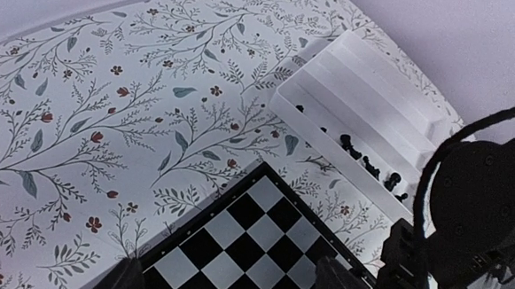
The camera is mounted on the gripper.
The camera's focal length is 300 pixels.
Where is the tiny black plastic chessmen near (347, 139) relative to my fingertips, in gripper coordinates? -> Right 16.6 cm, then down 11.1 cm, then forward 29.4 cm
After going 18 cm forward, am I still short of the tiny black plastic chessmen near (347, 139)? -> Yes
